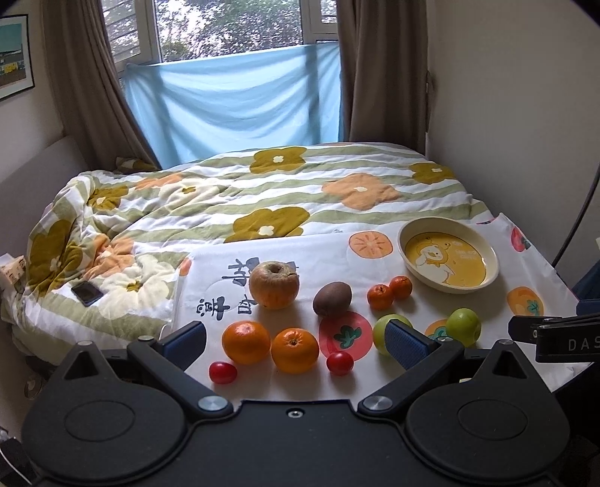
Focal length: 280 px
Question: right or left: where does the yellow bowl at (430,224) have to go to get to the kiwi?
Answer: left

Question: If the robot picked up the yellow bowl at (430,224), which way would it have to carry it in the image to reach the kiwi, down or up?
Answer: down

Question: Camera-relative depth: does the kiwi move closer or farther to get to the phone?
Answer: farther

Question: Relative to the phone, is the yellow bowl at (430,224) on the left or the right in the image?
Answer: right

Question: With the gripper camera view in mind, would the kiwi be narrower than 5 inches? Yes or no?
Answer: Yes

